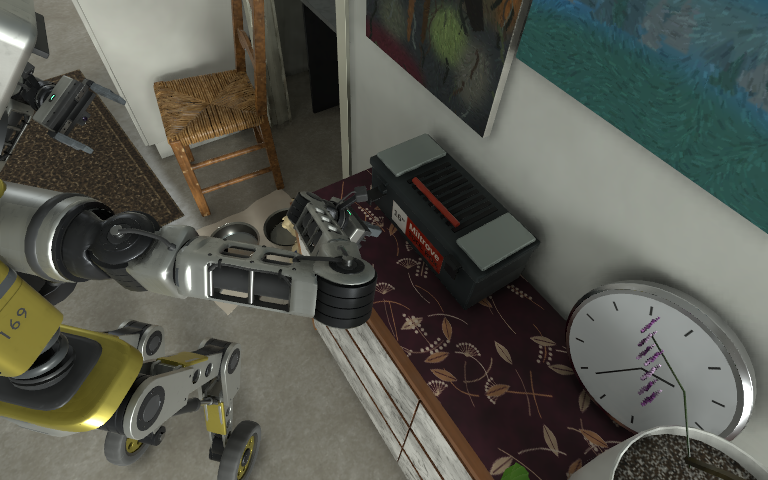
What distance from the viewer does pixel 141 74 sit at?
195.8 cm

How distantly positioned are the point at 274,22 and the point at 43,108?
1.42 metres

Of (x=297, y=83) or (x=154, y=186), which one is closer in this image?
(x=154, y=186)

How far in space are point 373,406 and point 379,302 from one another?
54.0 cm

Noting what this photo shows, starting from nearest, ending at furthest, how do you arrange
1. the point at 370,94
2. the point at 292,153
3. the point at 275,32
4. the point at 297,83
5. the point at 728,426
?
the point at 728,426
the point at 370,94
the point at 275,32
the point at 292,153
the point at 297,83

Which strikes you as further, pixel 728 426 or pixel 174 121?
pixel 174 121

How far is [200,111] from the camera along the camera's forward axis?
186.4cm

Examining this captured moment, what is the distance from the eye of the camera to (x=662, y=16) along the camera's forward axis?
0.56 meters

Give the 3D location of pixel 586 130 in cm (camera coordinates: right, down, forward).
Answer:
(34.6, -18.7, 74.9)

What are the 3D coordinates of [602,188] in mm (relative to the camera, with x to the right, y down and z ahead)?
(384, -91, 772)

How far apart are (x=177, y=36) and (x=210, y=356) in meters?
1.52

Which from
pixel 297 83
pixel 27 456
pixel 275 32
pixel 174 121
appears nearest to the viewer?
pixel 27 456

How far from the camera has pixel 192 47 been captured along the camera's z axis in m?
2.00

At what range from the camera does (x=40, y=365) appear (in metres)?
0.74

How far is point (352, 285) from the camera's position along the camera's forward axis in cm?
56.4

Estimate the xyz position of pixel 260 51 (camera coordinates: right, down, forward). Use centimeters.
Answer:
(-46.0, -70.3, 163.5)

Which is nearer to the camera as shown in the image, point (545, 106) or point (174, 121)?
point (545, 106)

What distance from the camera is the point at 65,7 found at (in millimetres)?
3187

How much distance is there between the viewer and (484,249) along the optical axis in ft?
2.96

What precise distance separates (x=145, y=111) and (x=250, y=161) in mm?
526

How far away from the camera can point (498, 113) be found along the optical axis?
2.995 feet

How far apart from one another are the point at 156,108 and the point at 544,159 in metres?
1.94

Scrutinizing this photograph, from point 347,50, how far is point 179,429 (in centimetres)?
138.4
